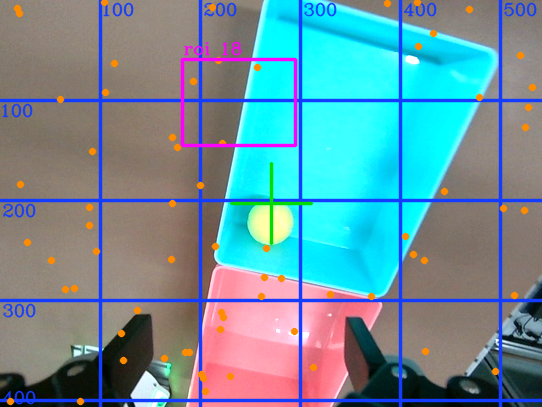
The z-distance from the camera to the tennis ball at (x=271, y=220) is 0.45 m.
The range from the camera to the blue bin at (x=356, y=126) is 0.44 m.
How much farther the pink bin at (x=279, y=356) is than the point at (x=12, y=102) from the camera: 0.19 m.
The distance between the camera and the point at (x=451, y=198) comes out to 0.48 m.
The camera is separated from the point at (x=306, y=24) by 0.39 m.
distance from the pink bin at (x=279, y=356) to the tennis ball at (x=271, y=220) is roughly 0.33 m
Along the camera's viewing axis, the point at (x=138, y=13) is 0.39 m out.
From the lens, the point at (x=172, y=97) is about 0.43 m away.
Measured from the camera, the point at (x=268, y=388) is 0.64 m away.
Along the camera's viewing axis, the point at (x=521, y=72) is 0.40 m out.
